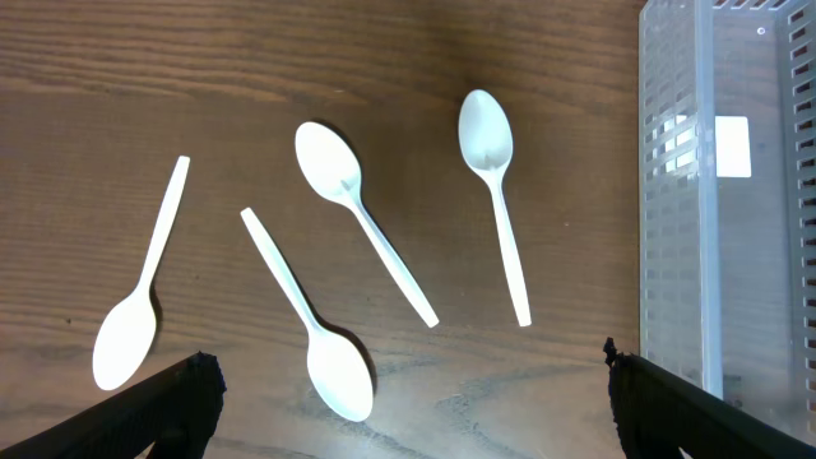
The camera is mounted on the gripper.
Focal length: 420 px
### How far is the white plastic spoon seen at (486,135) from where the fingertips are in cm? No need to be exact.
23

